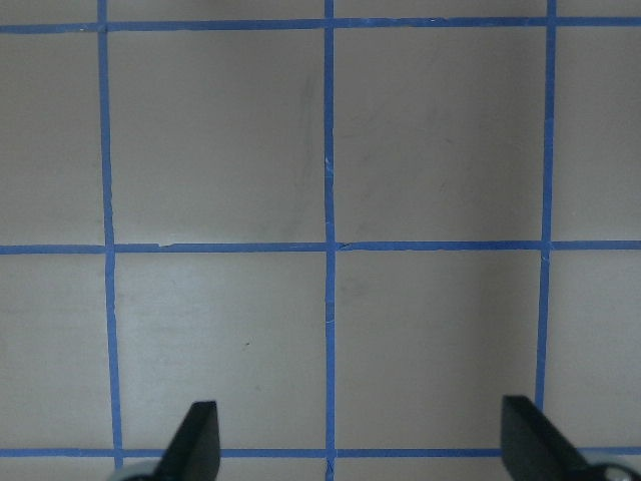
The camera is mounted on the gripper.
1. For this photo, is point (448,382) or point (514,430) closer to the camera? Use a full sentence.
When point (448,382) and point (514,430) are compared by distance to the camera, the closer is point (514,430).
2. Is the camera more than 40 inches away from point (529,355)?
no
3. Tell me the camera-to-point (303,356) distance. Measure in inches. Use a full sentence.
The estimated depth of point (303,356) from the camera is 20.7 inches.
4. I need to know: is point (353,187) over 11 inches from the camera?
yes
